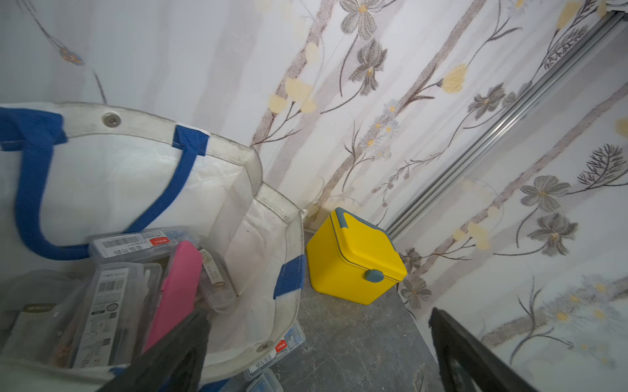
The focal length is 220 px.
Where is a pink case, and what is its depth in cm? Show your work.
Position in the image: (180, 285)
Endpoints: (161, 295), (194, 304)
Span in pixels = sqrt((194 - 161)^2 + (304 - 295)^2) = 34 px
Physical span ≈ 4.3 cm
Distance = focal length * physical span / span in pixels = 220 * 4.3 / 34 = 27.8 cm
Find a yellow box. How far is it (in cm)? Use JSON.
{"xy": [354, 260], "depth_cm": 47.2}
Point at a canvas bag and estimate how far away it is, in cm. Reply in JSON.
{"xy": [114, 177], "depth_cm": 25.8}
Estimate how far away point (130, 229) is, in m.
0.300
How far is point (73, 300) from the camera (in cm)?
22.0
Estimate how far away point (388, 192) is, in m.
0.773
